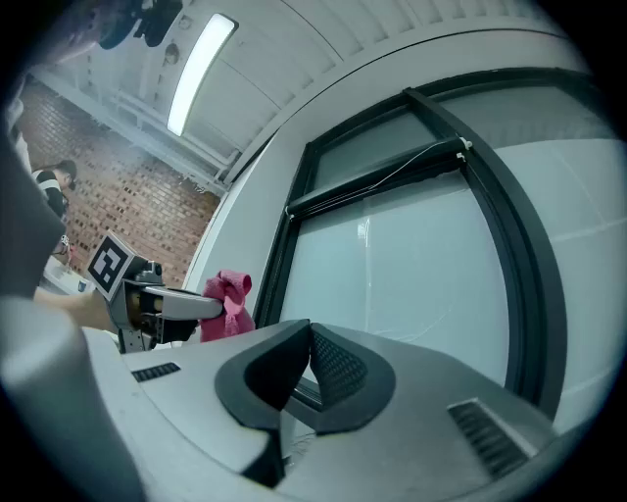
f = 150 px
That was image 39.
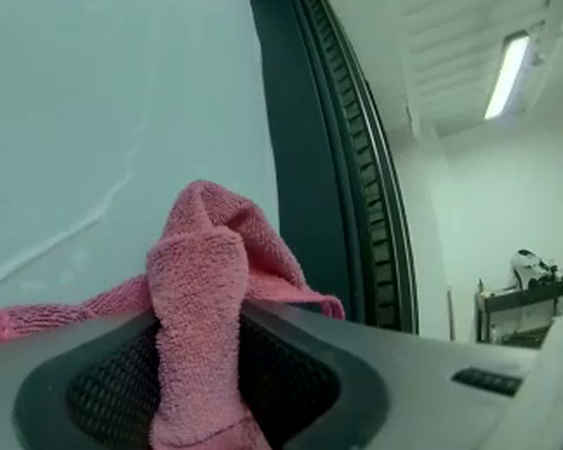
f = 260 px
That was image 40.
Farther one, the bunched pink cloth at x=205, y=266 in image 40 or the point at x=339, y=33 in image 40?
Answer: The point at x=339, y=33 in image 40 is the farther one.
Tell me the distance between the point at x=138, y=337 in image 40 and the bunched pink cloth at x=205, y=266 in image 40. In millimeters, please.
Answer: Just about 33 mm.
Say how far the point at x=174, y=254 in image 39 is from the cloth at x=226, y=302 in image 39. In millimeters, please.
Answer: It's about 1682 mm.
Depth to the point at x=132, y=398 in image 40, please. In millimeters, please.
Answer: 71 mm from the camera.
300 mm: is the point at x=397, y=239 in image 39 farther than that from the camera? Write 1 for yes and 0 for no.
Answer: 1
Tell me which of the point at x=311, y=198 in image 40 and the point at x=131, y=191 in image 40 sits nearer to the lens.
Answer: It's the point at x=131, y=191 in image 40.
